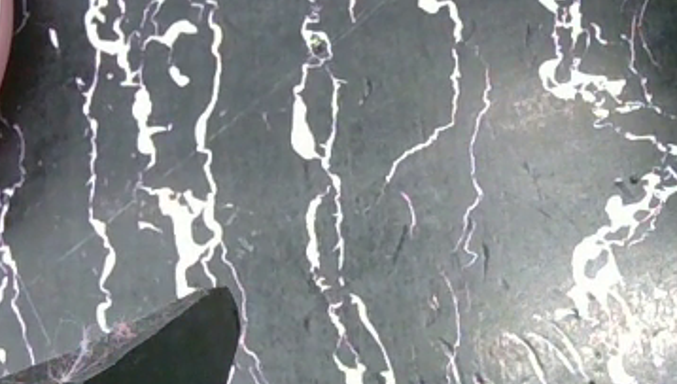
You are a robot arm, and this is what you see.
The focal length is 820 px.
[INFO] depth order the spot at pixel (x=53, y=33) vs the spot at pixel (x=598, y=341) - farther: the spot at pixel (x=53, y=33)
[INFO] the spot at pixel (x=40, y=95) camera range: 38.3 cm
[INFO] 3D distance between the spot at pixel (x=40, y=95) and the spot at pixel (x=261, y=322): 15.1 cm
[INFO] Distance (the spot at pixel (x=53, y=33), the spot at pixel (x=265, y=112)): 11.6 cm
[INFO] camera-to-spot at pixel (x=265, y=112) distance: 33.5 cm
